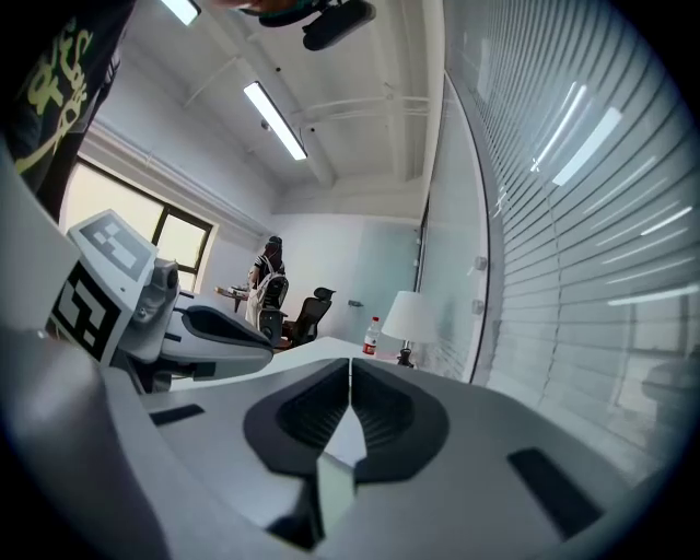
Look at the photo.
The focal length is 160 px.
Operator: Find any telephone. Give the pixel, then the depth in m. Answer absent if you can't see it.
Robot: absent
Operator: At which pixel can you see a lamp, and how far away, in m? Answer absent if you can't see it.
Robot: (411, 316), 0.49 meters
Operator: What distance is the bottle from the camera at? (Unit: m)
Answer absent if you can't see it.
Robot: ~0.75 meters
